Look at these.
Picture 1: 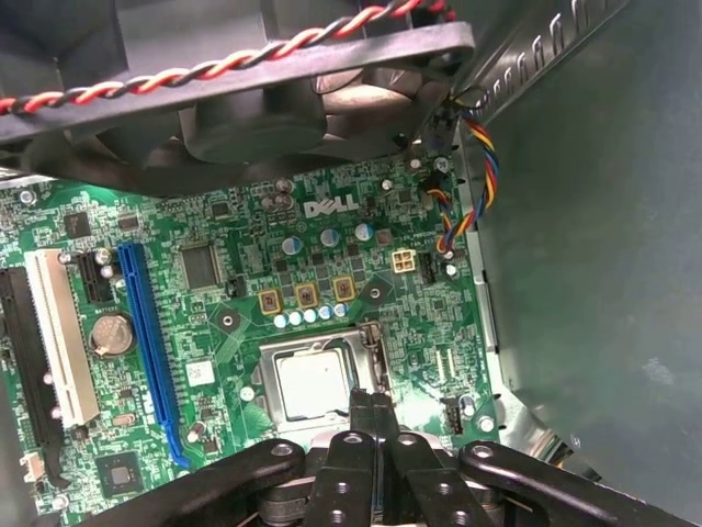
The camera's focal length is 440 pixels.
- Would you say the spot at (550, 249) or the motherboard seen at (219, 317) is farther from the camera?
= motherboard seen at (219, 317)
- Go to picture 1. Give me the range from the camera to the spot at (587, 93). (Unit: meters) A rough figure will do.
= 0.11
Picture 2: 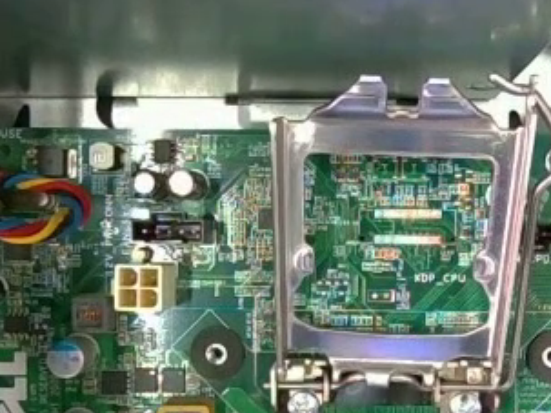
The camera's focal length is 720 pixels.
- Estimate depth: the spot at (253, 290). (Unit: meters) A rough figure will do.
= 0.16
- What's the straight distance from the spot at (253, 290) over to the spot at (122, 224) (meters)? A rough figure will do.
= 0.03
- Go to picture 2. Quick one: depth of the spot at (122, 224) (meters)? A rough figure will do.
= 0.16
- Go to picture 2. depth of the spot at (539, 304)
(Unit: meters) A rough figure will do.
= 0.15
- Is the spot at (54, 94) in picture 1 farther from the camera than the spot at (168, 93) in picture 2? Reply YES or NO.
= NO.
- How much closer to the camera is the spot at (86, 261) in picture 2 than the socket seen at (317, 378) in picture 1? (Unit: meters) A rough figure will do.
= 0.05
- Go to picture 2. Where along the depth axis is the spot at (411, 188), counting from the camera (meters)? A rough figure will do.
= 0.16
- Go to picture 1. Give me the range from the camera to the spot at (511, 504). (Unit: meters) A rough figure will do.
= 0.10
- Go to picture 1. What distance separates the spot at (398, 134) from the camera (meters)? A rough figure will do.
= 0.14
